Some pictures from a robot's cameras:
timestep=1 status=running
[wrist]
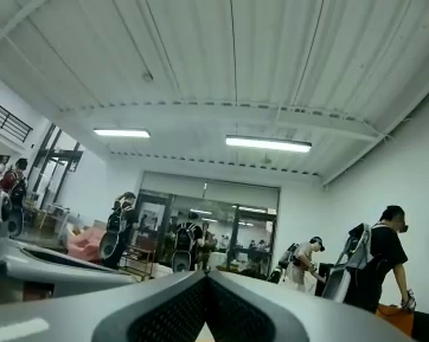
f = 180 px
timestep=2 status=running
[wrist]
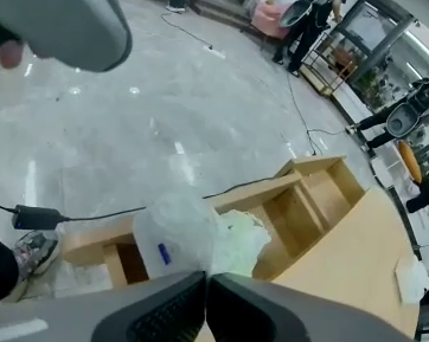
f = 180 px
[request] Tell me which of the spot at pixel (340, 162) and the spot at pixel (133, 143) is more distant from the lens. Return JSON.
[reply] {"value": "spot at pixel (133, 143)"}
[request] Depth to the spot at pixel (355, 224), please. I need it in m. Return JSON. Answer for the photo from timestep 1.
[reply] {"value_m": 2.25}
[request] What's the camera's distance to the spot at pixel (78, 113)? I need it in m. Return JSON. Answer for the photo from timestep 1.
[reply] {"value_m": 2.73}
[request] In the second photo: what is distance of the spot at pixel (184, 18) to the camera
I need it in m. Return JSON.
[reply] {"value_m": 1.89}
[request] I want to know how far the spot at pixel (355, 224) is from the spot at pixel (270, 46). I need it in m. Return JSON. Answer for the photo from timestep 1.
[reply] {"value_m": 2.61}
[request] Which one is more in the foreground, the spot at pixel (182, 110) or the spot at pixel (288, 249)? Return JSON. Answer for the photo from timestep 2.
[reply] {"value": "spot at pixel (288, 249)"}
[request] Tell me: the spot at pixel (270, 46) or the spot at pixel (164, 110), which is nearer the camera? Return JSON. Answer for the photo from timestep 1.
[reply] {"value": "spot at pixel (270, 46)"}
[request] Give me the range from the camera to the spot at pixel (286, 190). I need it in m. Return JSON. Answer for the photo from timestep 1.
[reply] {"value_m": 3.64}
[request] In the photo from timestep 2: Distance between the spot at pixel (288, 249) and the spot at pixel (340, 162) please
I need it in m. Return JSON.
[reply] {"value_m": 0.41}
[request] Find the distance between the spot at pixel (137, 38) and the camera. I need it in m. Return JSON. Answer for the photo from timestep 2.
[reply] {"value_m": 1.19}
